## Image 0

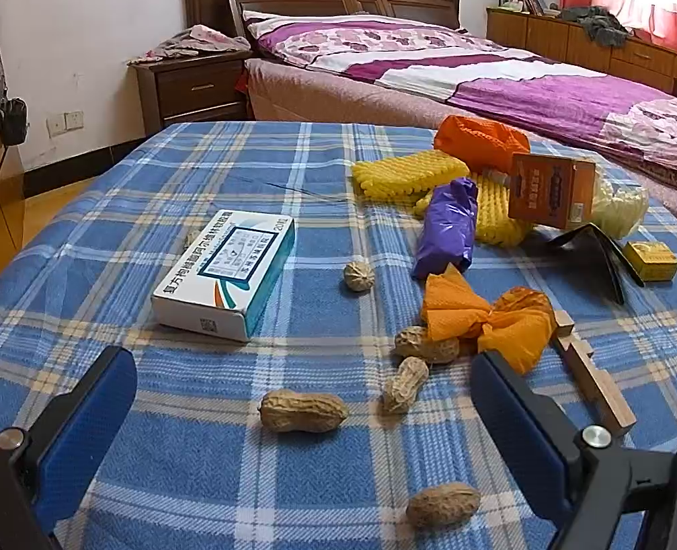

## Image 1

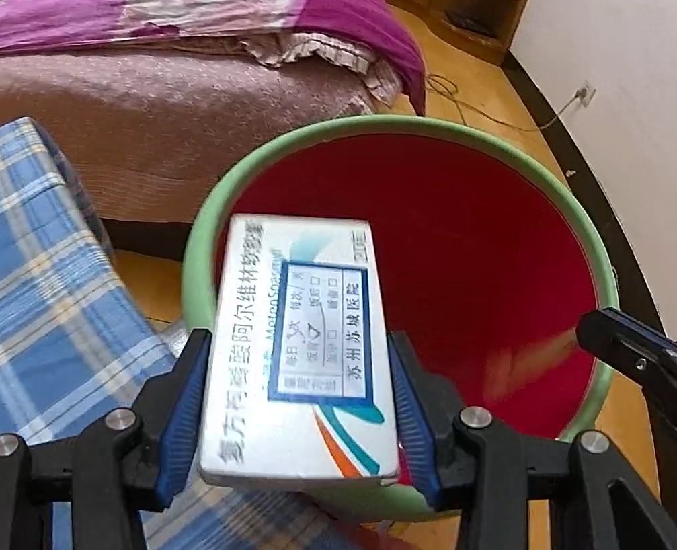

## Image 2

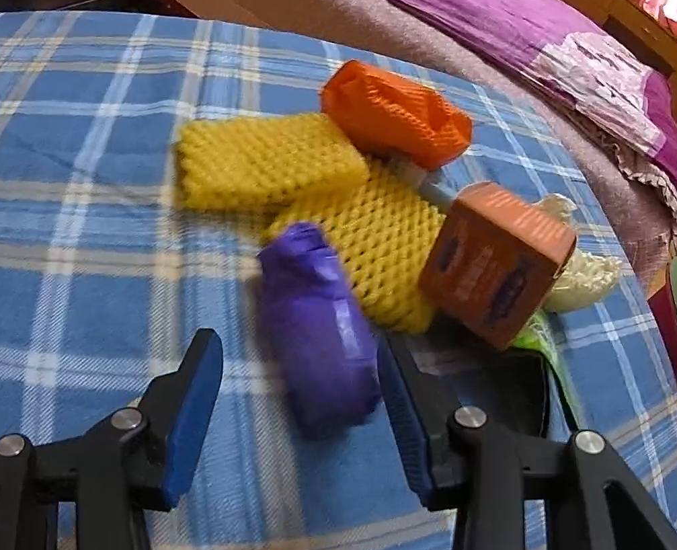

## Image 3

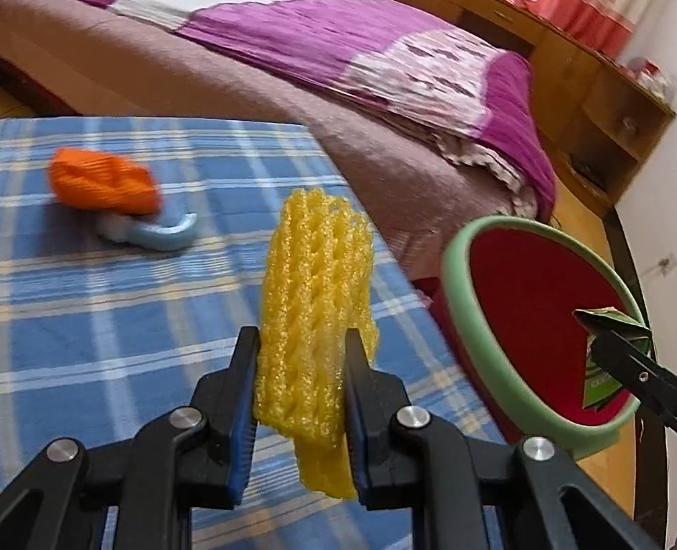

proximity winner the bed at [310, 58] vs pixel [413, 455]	pixel [413, 455]
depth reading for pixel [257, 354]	4.1in
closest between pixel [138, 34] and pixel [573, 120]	pixel [138, 34]
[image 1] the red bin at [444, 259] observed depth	13.5in
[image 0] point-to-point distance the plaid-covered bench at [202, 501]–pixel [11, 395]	4.2in
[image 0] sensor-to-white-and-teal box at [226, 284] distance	7.6in
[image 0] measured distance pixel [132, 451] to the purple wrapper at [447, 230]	7.6in
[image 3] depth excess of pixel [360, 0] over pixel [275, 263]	56.1in
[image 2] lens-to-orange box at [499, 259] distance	5.6in
